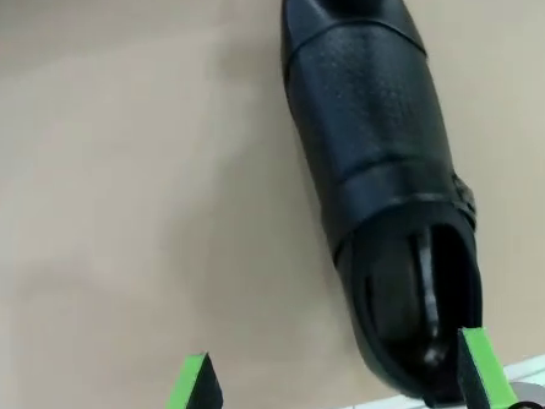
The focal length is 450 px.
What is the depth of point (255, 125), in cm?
26.1
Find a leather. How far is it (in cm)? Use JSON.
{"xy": [398, 221], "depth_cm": 19.4}
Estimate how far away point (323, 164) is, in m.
0.221
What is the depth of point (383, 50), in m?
0.219
